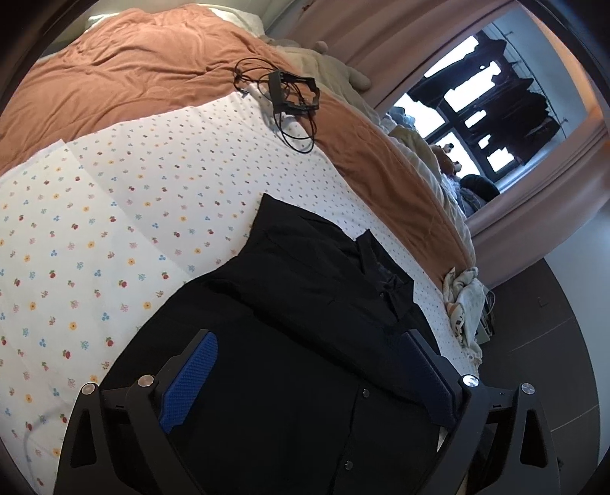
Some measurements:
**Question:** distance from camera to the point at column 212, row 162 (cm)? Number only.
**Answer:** 32.9

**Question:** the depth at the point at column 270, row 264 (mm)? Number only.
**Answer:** 271

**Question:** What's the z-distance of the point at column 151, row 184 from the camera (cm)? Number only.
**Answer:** 23.4

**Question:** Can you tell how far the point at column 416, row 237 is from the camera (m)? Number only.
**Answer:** 0.732

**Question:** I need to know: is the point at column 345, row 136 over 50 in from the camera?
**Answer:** No

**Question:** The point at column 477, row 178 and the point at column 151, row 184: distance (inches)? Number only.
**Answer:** 88.0

